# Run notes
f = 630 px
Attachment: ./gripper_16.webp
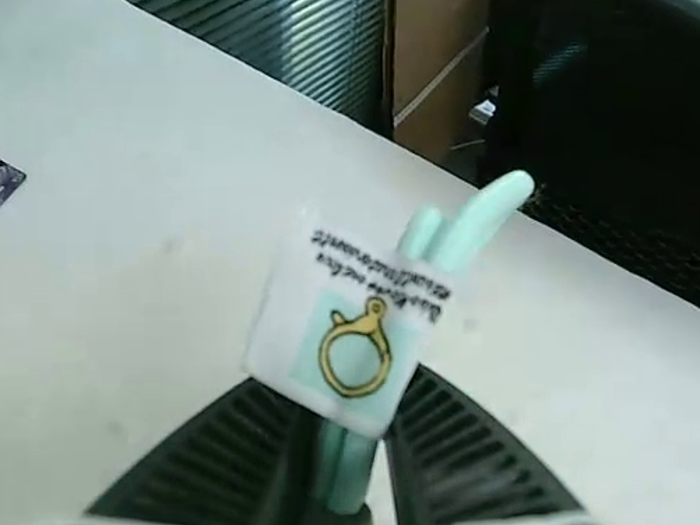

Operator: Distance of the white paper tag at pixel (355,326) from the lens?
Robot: 0.115 metres
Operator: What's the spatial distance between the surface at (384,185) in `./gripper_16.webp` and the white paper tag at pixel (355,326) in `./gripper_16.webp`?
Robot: 0.411 metres
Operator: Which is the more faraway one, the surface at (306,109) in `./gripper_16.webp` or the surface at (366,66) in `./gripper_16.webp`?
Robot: the surface at (366,66) in `./gripper_16.webp`
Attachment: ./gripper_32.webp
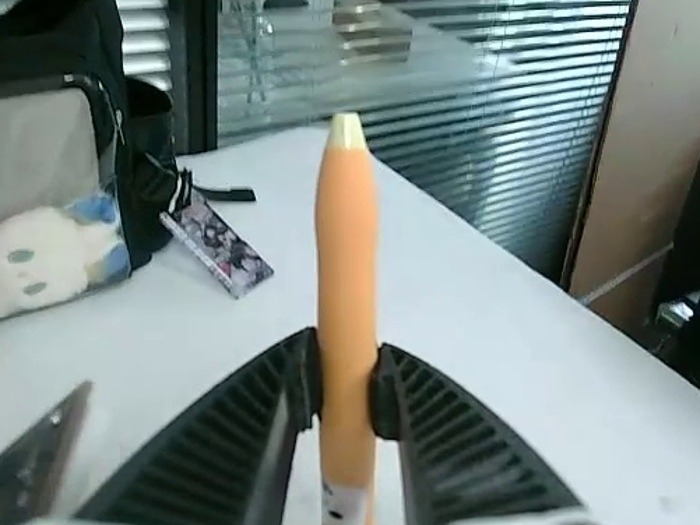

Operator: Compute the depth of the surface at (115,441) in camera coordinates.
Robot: 0.414 metres
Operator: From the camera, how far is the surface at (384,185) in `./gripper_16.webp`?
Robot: 0.518 metres
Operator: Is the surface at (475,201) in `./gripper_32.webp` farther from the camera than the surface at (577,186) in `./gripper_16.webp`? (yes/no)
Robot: yes
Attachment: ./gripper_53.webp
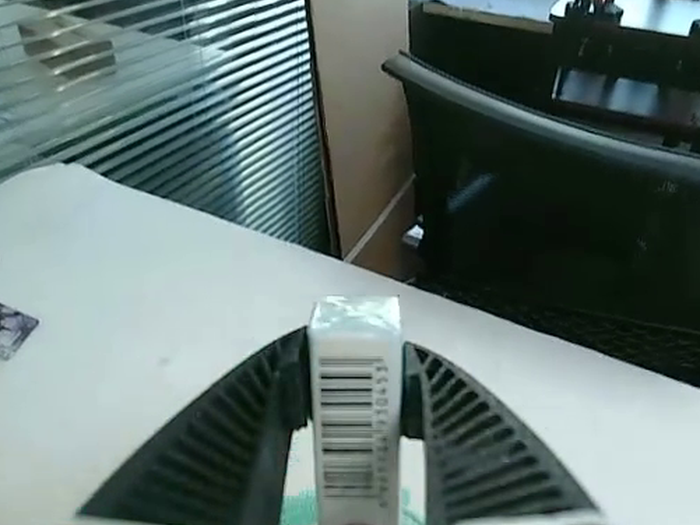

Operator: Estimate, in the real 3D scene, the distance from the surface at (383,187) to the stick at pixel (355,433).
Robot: 1.417 metres
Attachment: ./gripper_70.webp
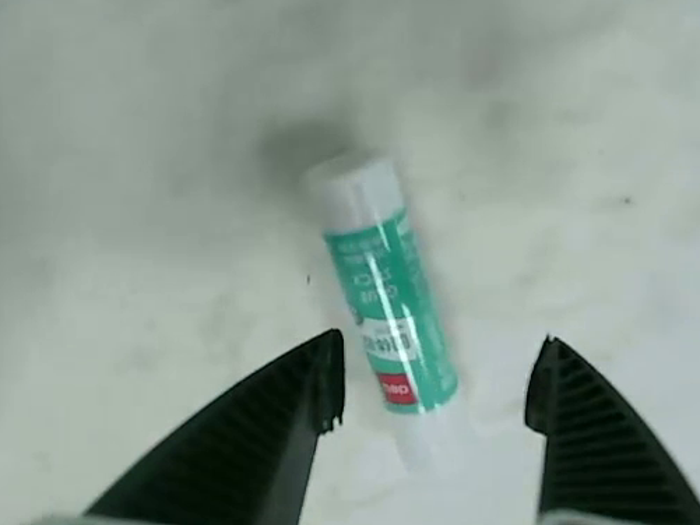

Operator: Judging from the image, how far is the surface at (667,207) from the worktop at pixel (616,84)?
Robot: 0.036 metres
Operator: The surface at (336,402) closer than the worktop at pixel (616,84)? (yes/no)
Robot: yes
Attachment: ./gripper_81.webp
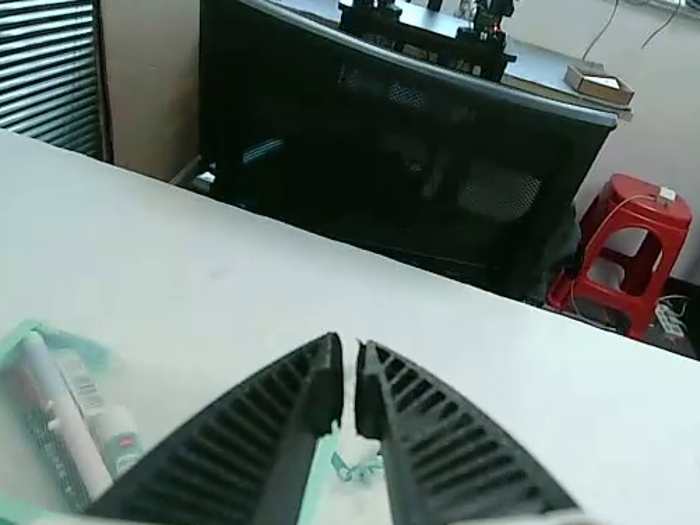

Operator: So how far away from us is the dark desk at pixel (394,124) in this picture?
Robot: 0.665 metres
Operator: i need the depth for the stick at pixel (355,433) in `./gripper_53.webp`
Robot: 0.129 metres
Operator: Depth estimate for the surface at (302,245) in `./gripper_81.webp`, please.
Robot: 0.612 metres
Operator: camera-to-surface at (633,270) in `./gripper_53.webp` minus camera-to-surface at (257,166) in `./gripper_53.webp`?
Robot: -0.637 metres
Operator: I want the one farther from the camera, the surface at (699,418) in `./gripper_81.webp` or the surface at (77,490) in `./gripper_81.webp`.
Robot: the surface at (699,418) in `./gripper_81.webp`
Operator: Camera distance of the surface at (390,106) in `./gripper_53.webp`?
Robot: 1.479 metres
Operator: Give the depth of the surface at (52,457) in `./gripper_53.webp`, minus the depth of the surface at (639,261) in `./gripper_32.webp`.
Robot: -0.903 metres
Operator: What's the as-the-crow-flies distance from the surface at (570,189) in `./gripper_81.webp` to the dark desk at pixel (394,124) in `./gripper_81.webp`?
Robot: 0.198 metres
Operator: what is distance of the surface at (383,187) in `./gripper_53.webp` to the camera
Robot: 1.526 metres
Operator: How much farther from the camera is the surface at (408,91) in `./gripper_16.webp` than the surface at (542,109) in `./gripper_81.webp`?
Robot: 0.692 metres
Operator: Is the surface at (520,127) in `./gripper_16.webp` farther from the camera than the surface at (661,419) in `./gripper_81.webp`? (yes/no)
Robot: yes
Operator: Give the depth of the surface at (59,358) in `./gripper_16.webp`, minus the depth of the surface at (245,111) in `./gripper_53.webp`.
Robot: -0.812 metres
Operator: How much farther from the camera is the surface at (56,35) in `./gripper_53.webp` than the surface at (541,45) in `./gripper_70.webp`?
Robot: 0.702 metres
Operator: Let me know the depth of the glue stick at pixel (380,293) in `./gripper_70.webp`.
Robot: 0.152 metres
